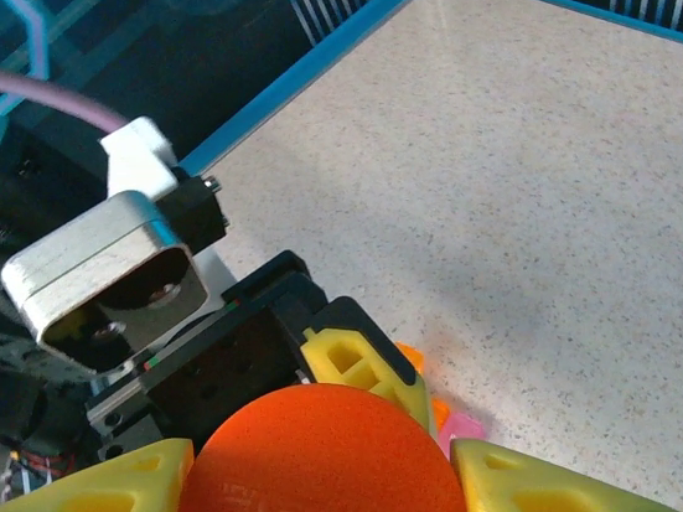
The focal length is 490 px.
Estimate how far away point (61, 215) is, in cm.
19.7
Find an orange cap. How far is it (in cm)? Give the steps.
Location: (319, 482)
Edges: (186, 481), (458, 481)
Apparent size = 458 - 186 = 272 px
Actual size ≈ 4.3 cm
Distance from the camera = focal length × actual size / apparent size = 490 × 4.3 / 272 = 7.7 cm
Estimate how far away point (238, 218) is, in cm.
62.5
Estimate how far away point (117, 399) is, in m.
0.17
